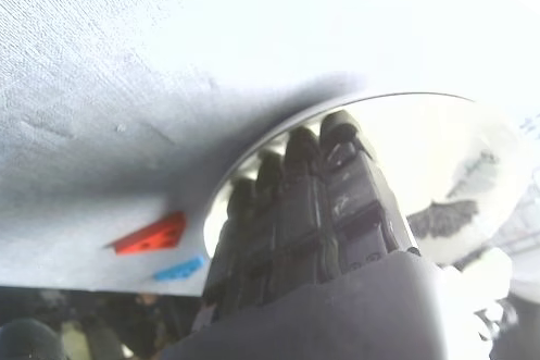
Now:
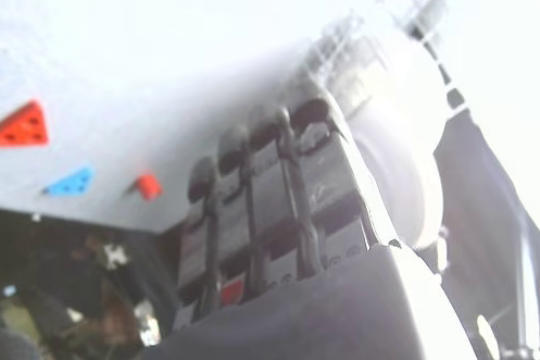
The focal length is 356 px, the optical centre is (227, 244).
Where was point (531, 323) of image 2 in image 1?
out of view
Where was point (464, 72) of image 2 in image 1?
out of view
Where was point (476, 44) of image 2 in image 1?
out of view
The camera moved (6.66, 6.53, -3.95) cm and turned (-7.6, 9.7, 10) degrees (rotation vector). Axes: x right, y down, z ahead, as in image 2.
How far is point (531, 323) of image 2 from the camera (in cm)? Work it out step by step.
In image 1: out of view, so can't triangulate
Depth ≈ 56.5 cm
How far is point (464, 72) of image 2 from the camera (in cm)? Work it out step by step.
In image 1: out of view, so can't triangulate
Depth ≈ 52.2 cm
